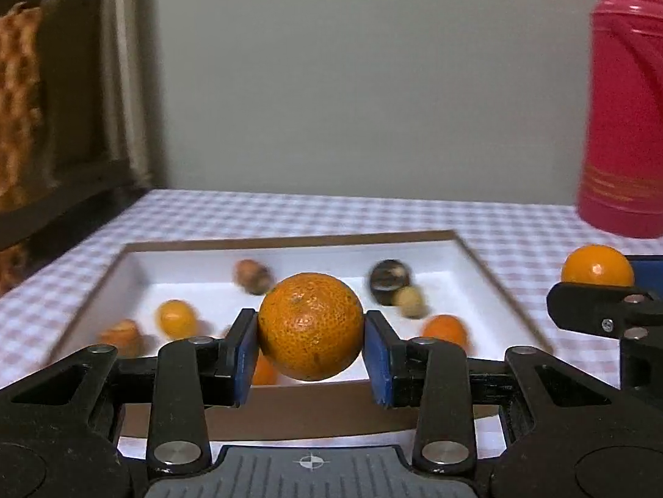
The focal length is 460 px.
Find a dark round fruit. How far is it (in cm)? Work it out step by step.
Position in the image: (391, 275)
Endpoints: (373, 297), (402, 262)
Size in pixels = √((402 - 373)² + (297 - 262)²) = 45 px
Physical size ≈ 4.0 cm
Distance from the camera = focal length × physical size / size in pixels = 460 × 4.0 / 45 = 40.9 cm
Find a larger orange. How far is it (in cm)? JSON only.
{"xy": [310, 319], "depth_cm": 13.9}
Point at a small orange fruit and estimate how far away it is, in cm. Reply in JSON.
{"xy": [594, 264], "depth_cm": 15.8}
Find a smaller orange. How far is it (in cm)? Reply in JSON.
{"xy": [442, 322], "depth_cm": 31.1}
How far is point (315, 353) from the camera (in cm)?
13.6
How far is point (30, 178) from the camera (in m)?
0.601
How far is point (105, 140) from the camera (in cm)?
73.4
